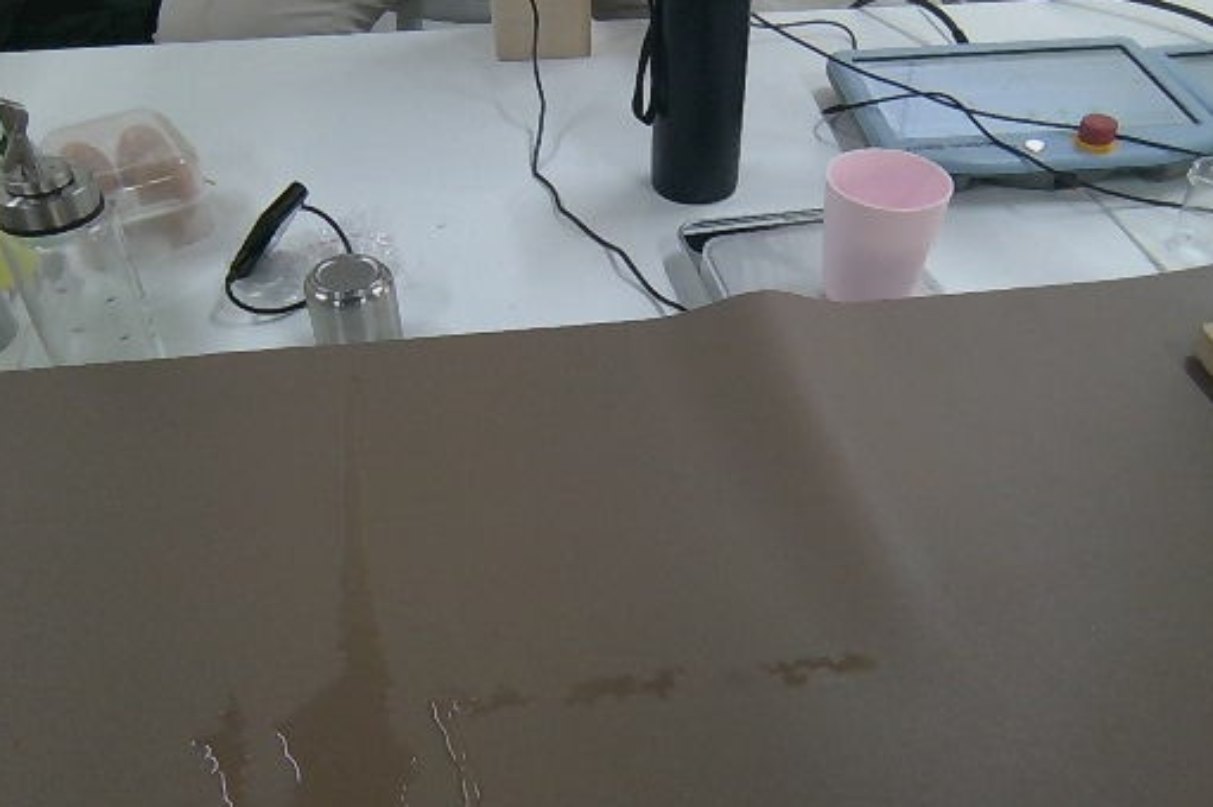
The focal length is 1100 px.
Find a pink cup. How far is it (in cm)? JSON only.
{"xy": [884, 226], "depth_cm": 64.4}
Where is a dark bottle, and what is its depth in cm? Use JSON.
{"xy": [701, 62], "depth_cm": 80.7}
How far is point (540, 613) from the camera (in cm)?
44.1
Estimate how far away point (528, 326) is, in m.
0.76
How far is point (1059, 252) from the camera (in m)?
0.84
